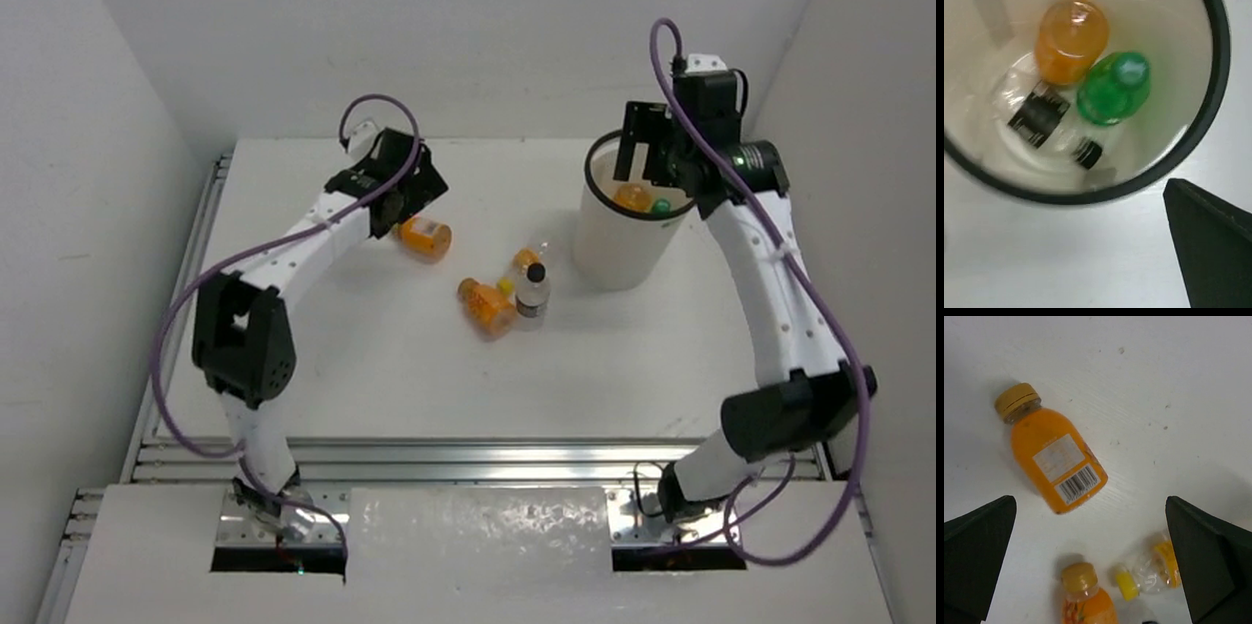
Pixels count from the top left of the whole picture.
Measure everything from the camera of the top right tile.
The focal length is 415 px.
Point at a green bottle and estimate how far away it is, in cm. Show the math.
Position in the image: (1113, 88)
Endpoints: (1093, 66), (1137, 109)
Apparent size = sqrt((1137 - 1093)^2 + (109 - 66)^2) = 62 px
Real size: about 5.4 cm
Distance = focal length * real size / apparent size = 415 * 5.4 / 62 = 36.1 cm
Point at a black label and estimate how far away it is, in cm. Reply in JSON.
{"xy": [1040, 117], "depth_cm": 44.5}
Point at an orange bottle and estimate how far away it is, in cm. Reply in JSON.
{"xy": [1071, 41], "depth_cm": 34.9}
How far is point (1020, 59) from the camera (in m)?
0.466
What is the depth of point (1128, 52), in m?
0.328
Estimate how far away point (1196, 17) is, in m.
0.259
